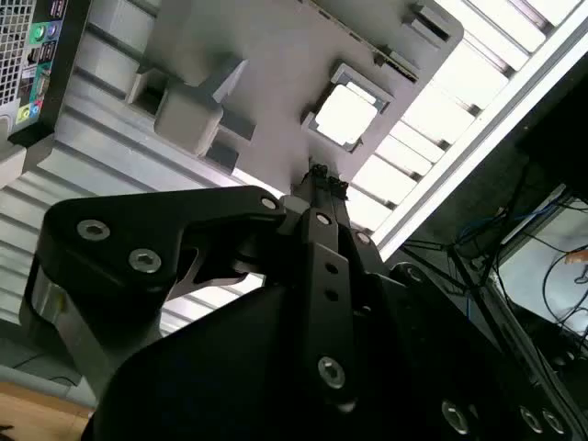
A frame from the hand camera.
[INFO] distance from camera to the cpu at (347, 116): 31.4 centimeters
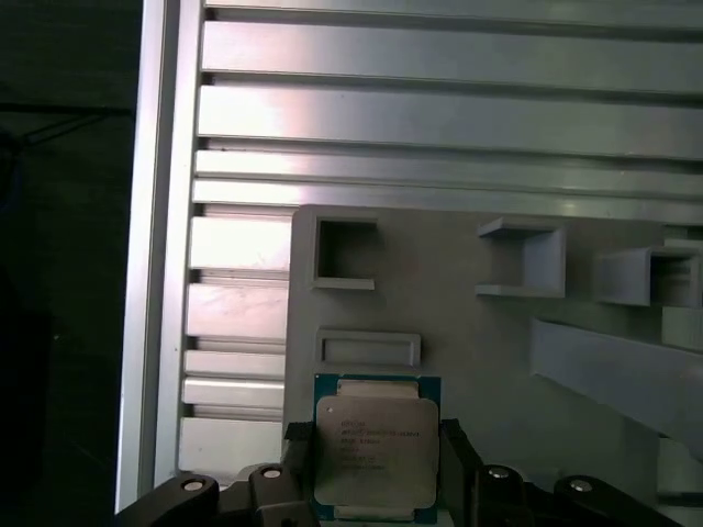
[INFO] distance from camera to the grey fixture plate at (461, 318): 25.1 centimeters
